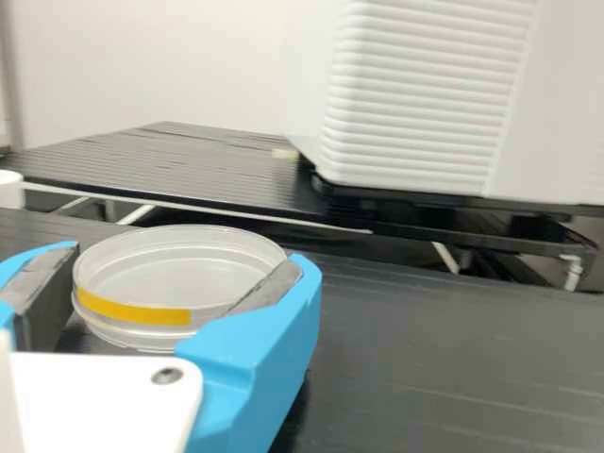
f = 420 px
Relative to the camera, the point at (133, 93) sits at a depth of 937 millimetres.
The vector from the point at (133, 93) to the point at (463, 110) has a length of 820 millimetres.
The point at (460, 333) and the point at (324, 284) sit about 78 millimetres from each other.
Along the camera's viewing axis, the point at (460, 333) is 212 millimetres out.
